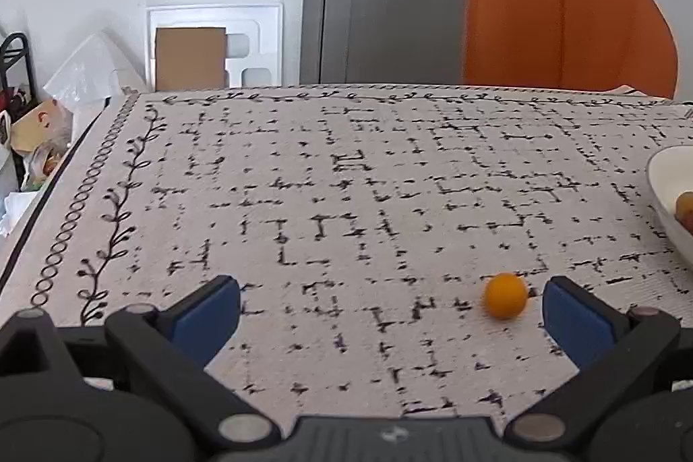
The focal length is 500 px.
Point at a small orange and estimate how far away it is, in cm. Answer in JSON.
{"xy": [505, 291], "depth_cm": 24.8}
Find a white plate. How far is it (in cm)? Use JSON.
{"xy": [677, 170], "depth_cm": 36.4}
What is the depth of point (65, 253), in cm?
24.5
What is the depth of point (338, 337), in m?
0.228
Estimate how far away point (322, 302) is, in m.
0.246
